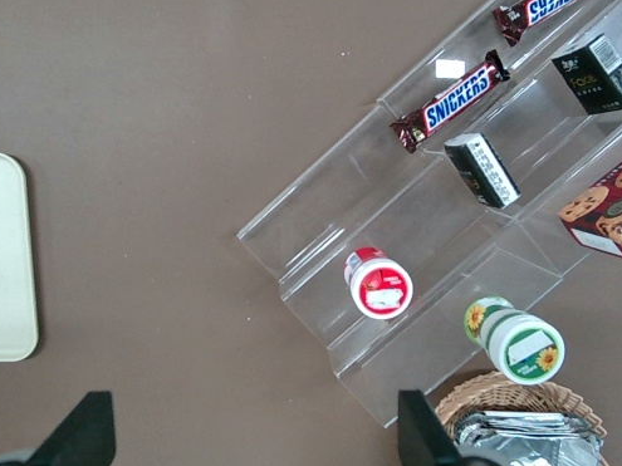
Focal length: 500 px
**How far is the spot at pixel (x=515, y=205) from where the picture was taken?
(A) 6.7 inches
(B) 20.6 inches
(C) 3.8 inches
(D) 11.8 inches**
(B) 20.6 inches

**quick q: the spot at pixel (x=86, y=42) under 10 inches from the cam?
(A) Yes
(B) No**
(B) No

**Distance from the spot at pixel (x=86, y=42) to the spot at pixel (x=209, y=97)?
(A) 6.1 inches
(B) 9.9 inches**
(A) 6.1 inches

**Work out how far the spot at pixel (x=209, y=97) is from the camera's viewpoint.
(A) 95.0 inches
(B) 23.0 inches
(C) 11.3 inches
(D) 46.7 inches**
(B) 23.0 inches

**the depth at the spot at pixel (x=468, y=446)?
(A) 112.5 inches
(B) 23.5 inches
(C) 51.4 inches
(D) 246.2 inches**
(B) 23.5 inches

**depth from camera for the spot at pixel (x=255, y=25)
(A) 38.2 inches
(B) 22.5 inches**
(B) 22.5 inches

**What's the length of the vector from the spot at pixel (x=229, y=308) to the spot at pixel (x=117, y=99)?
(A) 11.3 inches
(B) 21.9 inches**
(A) 11.3 inches

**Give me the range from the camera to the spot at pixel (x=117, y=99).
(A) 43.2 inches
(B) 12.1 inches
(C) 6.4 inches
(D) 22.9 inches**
(D) 22.9 inches

